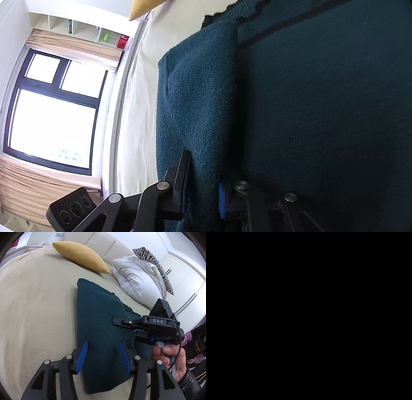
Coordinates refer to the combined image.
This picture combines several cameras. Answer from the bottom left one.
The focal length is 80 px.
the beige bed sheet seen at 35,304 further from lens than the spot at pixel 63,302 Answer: No.
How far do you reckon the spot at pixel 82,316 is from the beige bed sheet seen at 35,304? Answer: ~10.7 cm.
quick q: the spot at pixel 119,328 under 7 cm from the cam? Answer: No.
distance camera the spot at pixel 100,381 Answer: ~9.9 cm.
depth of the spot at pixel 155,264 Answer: ~41.5 cm.
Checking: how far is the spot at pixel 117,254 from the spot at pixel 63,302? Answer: ~158.3 cm.
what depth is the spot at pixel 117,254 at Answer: ~111.0 cm.
